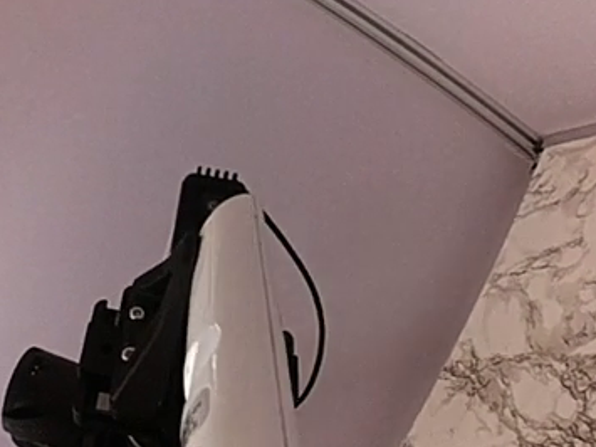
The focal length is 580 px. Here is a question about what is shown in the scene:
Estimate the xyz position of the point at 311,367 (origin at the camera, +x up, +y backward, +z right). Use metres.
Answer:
(-0.195, -0.774, 0.018)

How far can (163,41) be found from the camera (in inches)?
29.64

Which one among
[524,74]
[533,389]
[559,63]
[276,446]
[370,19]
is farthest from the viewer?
[370,19]

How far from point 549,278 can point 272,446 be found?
2.005 ft

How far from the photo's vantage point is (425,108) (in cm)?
84.8

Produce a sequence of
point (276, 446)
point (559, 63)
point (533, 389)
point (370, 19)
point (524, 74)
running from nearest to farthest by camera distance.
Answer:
point (276, 446)
point (533, 389)
point (559, 63)
point (524, 74)
point (370, 19)

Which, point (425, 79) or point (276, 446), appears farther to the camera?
point (425, 79)

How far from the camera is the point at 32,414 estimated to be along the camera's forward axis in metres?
0.286

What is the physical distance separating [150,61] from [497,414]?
2.039ft

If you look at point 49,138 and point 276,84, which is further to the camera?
point 276,84

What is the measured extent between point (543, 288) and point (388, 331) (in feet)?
0.802

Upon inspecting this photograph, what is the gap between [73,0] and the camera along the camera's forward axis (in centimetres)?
72.1

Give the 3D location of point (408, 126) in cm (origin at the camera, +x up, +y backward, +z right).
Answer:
(14.2, -83.9, 16.4)

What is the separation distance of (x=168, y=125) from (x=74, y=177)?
0.468ft

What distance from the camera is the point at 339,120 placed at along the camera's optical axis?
2.662ft

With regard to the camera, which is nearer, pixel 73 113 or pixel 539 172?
pixel 73 113

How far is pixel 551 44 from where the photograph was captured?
0.652 metres

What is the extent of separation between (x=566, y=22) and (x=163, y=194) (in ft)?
1.790

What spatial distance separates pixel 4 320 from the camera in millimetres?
681

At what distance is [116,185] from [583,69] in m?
0.619

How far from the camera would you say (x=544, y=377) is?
0.560 metres

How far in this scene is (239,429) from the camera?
0.384ft

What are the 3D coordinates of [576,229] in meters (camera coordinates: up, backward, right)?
(-0.008, -0.641, 0.334)
